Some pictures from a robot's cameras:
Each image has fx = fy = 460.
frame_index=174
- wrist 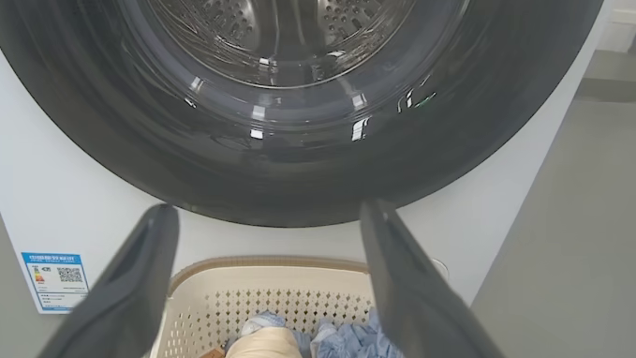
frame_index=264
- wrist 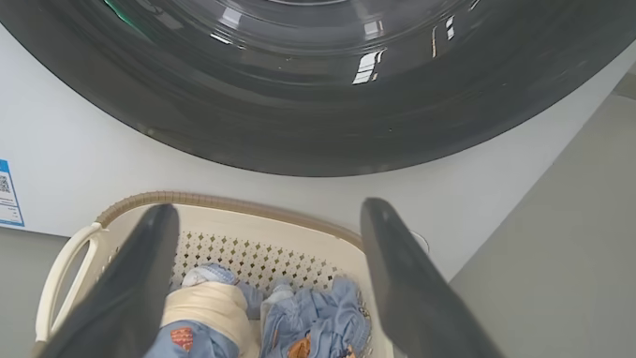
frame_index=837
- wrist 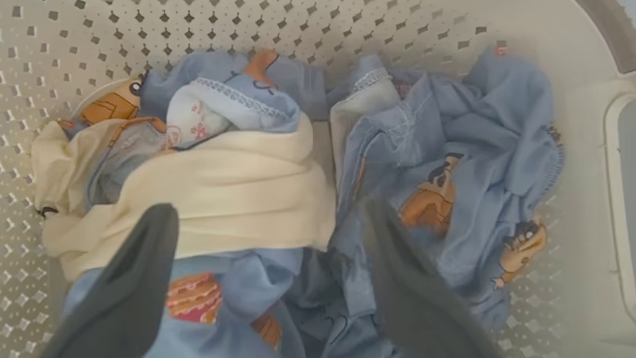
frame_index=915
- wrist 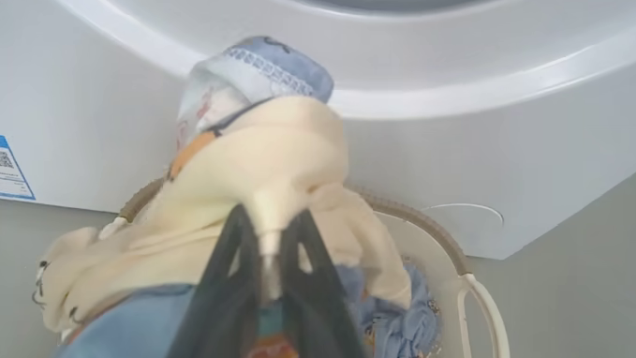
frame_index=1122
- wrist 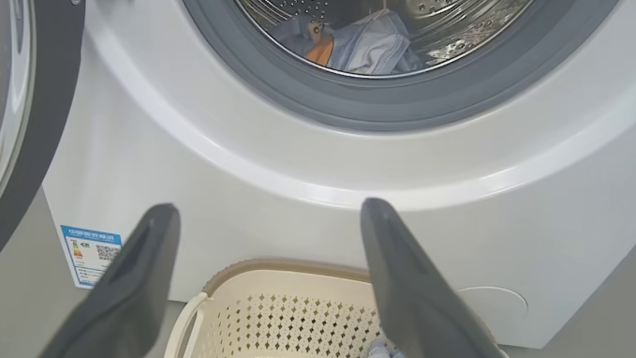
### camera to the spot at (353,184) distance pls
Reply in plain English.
Maybe 44.1 cm.

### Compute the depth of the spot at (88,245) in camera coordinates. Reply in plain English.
Approximately 49.0 cm.

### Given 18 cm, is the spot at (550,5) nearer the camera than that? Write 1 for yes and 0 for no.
0

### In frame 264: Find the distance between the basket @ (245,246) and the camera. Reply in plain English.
Its depth is about 49.7 cm.

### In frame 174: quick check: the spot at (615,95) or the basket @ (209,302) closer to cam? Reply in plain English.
Going with the basket @ (209,302).

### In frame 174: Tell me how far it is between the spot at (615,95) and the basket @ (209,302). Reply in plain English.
Estimated: 129.4 cm.

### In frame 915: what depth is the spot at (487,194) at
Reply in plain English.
Around 42.9 cm.

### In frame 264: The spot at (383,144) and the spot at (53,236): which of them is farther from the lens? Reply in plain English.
The farther one is the spot at (53,236).

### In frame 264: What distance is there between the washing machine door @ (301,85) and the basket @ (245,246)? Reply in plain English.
About 21.8 cm, straight-line.

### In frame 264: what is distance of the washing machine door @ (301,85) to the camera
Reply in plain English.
34.3 cm from the camera.

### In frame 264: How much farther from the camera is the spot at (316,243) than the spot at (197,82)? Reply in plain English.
It's 15.8 cm farther away.

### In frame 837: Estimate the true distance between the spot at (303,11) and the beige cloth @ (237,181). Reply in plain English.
10.4 cm

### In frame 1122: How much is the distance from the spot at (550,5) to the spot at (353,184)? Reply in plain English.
Around 21.5 cm.

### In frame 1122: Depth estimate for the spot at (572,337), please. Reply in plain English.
62.8 cm from the camera.

